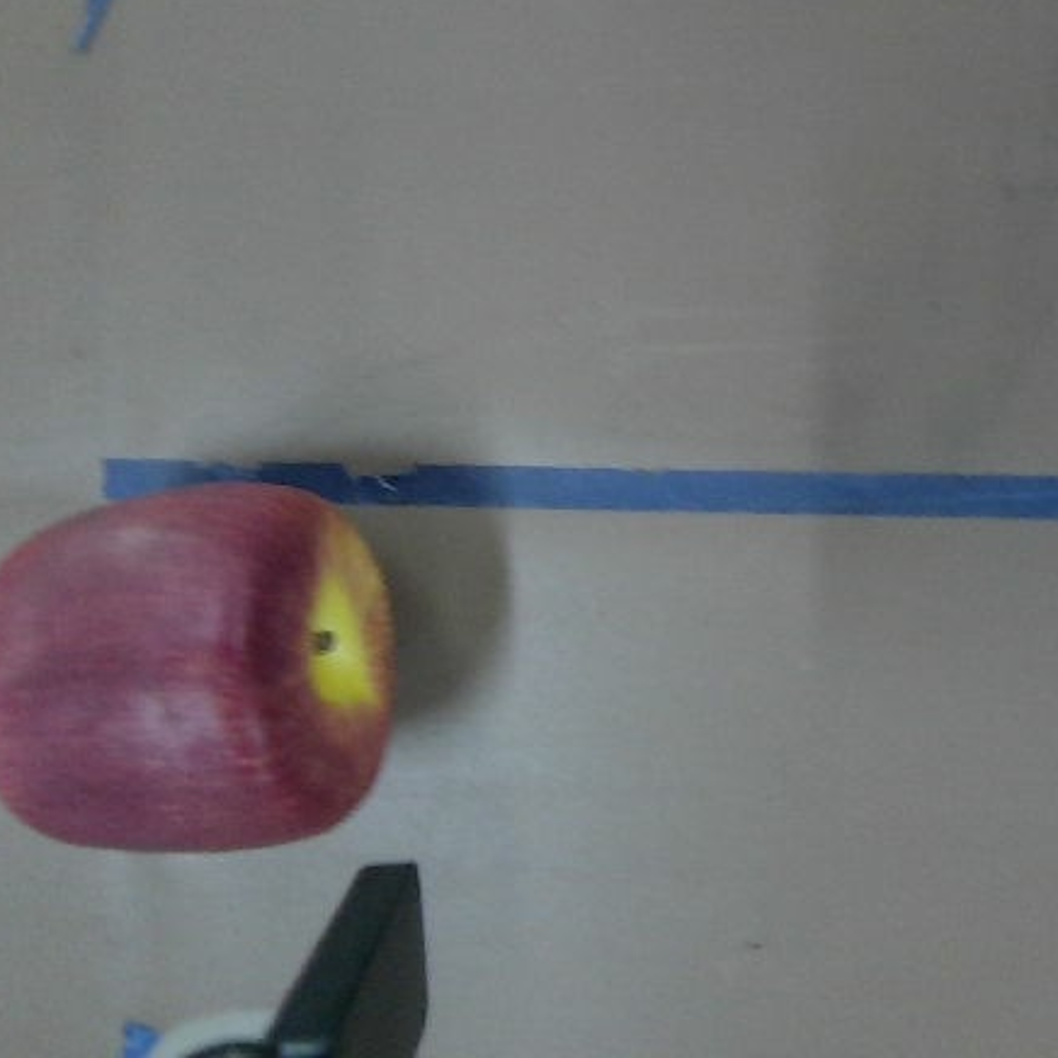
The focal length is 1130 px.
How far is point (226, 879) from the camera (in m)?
0.277
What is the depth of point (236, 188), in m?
0.262
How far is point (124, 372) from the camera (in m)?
0.268
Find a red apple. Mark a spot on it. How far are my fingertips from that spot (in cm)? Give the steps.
Where the fingertips would meet: pixel (757, 882), depth ≈ 16.0 cm
Red apple: pixel (180, 680), depth ≈ 20.8 cm
Forward = object depth − fingertip depth = 20.8 − 16.0 = 4.8 cm
Right of the fingertips ≈ -10.3 cm
Down from the fingertips ≈ -2.0 cm
Total distance = √(forward² + right² + down²) = √(4.8² + (-10.3)² + (-2.0)²) = 11.5 cm
